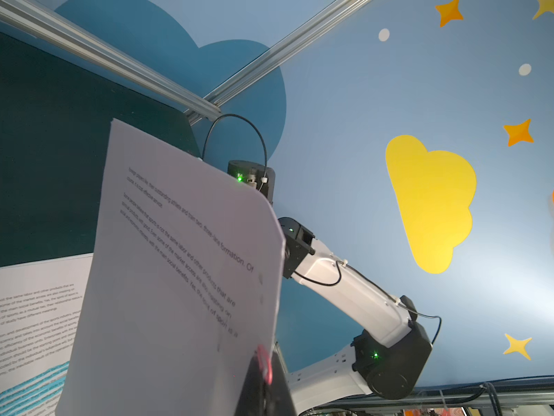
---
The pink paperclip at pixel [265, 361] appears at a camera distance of 7.8 cm.
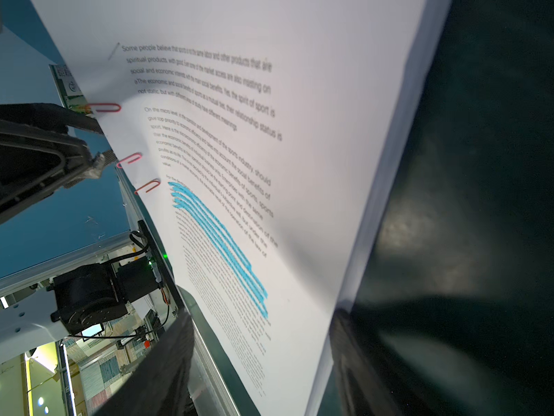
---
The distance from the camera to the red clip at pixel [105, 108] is 14.7 cm.
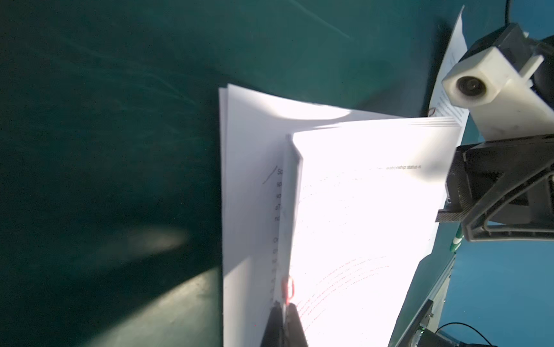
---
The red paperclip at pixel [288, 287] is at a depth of 11.1 cm.
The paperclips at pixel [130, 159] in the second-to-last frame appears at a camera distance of 17.2 cm.
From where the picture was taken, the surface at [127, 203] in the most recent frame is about 7.6 cm away.
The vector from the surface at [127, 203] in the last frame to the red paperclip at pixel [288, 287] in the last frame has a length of 8.2 cm.
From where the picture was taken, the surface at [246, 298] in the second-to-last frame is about 15.7 cm away.
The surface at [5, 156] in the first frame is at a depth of 30.2 cm.
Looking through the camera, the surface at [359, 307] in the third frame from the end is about 35.0 cm away.
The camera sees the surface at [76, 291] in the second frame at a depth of 33.3 cm.
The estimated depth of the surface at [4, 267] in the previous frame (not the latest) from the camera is 55.7 cm.
